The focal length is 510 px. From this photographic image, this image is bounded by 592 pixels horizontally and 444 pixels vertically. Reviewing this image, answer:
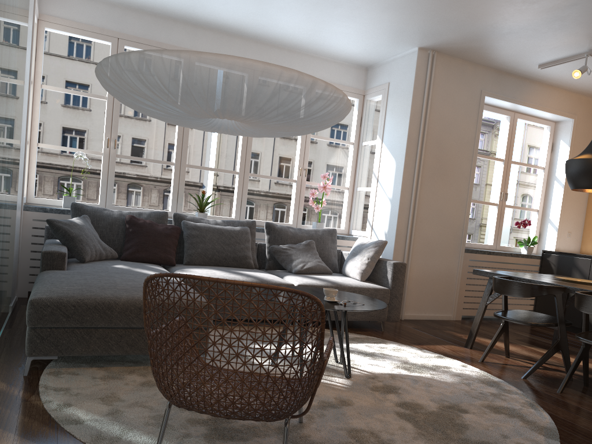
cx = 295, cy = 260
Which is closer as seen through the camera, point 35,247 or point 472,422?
point 472,422

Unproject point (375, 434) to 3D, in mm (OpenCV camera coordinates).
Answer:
(362, 793, 2330)

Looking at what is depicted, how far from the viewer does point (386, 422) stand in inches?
97.9

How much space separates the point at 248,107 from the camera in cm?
259

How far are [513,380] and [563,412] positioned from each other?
565 mm

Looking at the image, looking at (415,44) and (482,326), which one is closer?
(415,44)

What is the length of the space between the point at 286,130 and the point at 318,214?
170ft

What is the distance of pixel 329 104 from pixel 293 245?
7.99 ft

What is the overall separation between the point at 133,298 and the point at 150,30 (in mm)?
3318

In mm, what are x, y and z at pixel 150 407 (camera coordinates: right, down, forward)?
(-667, 676, 2344)

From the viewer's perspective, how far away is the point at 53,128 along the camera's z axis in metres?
55.8

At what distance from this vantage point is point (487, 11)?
417 cm

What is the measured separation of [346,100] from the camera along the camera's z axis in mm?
2786

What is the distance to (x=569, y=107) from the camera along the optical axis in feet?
20.1

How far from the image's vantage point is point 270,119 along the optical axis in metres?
2.77

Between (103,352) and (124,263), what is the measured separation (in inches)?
56.4

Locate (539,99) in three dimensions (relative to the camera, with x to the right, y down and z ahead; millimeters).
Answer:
(2819, -1866, 5914)

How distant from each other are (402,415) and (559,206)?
478cm

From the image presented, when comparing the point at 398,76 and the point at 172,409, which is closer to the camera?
the point at 172,409

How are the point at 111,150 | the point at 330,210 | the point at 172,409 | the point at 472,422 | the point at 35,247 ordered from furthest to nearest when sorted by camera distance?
the point at 330,210 > the point at 111,150 > the point at 35,247 > the point at 472,422 > the point at 172,409

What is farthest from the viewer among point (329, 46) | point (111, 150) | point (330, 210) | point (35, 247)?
point (330, 210)

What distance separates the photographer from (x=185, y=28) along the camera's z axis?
16.8 feet

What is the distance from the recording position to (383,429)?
7.84 ft
